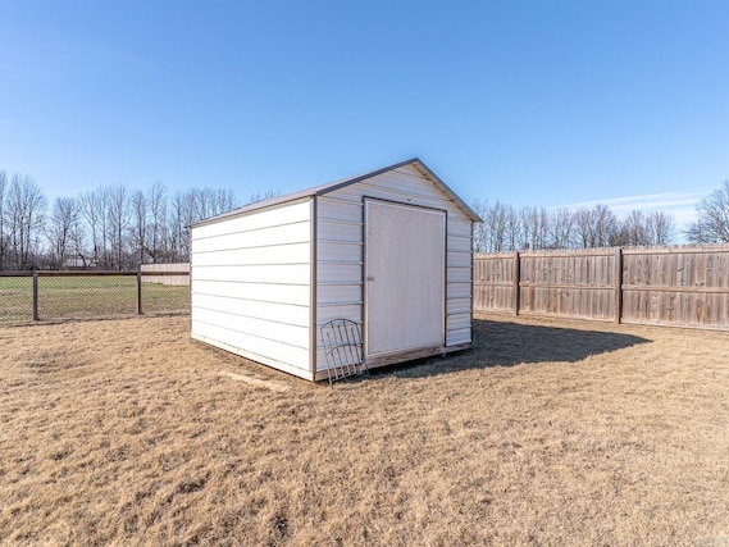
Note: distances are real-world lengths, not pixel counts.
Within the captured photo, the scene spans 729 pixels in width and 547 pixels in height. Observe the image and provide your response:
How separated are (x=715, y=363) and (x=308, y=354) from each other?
558 cm

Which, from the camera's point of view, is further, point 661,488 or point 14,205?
point 14,205

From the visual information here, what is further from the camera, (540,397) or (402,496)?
(540,397)

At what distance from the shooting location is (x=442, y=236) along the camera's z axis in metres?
5.62

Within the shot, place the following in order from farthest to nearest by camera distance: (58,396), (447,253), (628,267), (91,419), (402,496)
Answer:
(628,267), (447,253), (58,396), (91,419), (402,496)

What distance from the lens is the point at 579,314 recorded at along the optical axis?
9698mm

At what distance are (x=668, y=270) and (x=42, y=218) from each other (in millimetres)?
43556

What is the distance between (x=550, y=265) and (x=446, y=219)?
5.78 meters

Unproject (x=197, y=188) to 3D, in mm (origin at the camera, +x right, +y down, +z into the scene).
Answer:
(-16237, -8213, 35766)

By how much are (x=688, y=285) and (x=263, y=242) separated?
8.72 m

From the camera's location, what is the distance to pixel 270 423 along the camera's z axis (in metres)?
3.06

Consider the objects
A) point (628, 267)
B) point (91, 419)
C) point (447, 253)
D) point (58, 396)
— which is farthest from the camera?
point (628, 267)

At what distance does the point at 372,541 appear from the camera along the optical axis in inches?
67.8

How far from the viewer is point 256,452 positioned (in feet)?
8.33

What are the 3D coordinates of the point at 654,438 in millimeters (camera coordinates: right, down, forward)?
(2188, 1254, 2955)

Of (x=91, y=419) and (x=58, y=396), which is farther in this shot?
(x=58, y=396)

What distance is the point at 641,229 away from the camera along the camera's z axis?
1126 inches

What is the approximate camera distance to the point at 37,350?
17.8ft

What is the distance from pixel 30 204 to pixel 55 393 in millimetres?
40191

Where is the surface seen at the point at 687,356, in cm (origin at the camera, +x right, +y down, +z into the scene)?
(473, 122, 575)

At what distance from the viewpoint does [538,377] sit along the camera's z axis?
4604mm

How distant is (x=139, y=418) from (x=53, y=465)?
803 millimetres

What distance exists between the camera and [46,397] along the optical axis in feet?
11.5
